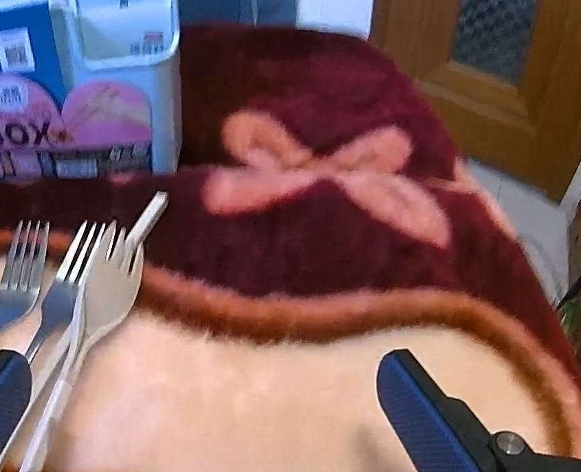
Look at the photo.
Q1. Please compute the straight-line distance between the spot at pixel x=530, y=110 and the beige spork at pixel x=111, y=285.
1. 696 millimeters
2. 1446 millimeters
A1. 2

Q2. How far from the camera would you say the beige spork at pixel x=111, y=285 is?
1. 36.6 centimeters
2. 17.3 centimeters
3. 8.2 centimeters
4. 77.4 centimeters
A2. 2

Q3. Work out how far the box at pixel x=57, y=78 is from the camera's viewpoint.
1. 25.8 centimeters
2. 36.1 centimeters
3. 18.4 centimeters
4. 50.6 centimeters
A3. 3

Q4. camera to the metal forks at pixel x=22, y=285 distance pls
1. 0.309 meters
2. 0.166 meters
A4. 2

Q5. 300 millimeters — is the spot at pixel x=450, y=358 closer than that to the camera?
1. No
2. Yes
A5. 2

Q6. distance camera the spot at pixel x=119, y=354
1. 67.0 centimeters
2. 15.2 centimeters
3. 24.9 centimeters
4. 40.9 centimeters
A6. 2

